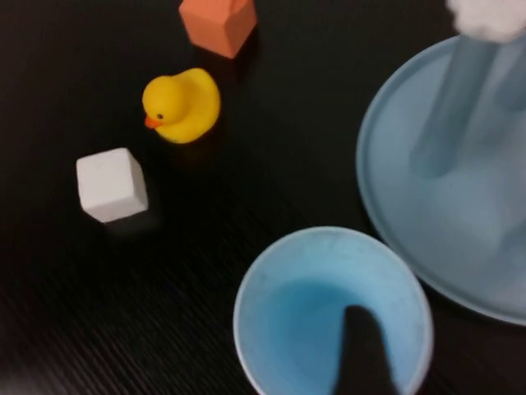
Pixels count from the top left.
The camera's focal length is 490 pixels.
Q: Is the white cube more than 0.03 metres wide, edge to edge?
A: Yes
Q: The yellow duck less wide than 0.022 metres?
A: No
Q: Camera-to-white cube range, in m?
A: 0.330
